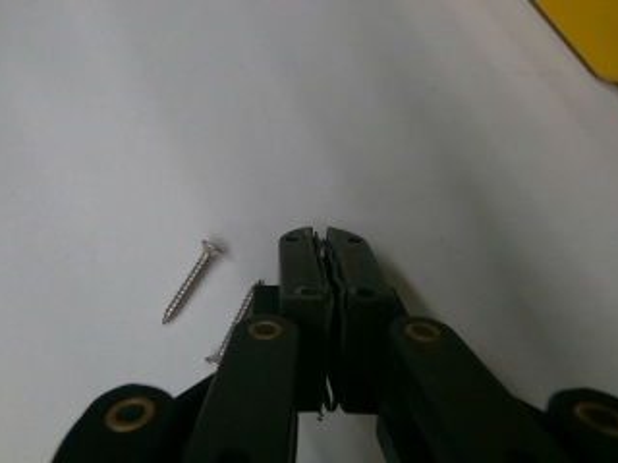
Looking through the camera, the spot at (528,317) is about 11 cm away.
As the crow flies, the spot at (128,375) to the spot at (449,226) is 9 cm.
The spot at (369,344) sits 8 cm from the camera.
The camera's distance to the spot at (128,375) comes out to 11 cm.
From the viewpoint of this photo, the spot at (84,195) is 12 cm away.
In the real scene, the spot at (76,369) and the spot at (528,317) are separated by 12 cm, point to point.
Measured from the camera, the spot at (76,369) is 11 cm away.
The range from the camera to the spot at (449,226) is 12 cm.
